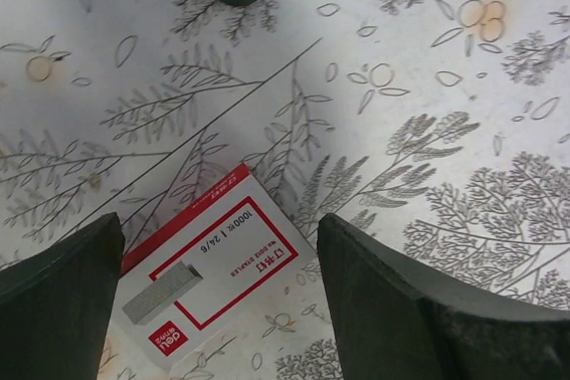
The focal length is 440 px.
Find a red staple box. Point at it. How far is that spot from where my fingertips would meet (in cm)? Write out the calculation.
Where the fingertips would meet: pixel (219, 223), depth ≈ 14.9 cm
Red staple box: pixel (226, 275), depth ≈ 15.5 cm
Forward = object depth - fingertip depth = 15.5 - 14.9 = 0.6 cm
Right of the fingertips ≈ 0.2 cm
Down from the fingertips ≈ 2.0 cm
Distance = sqrt(forward^2 + right^2 + down^2) = sqrt(0.6^2 + 0.2^2 + 2.0^2) = 2.1 cm
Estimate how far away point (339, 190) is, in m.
0.158
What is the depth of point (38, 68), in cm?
14.4
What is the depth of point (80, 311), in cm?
10.5
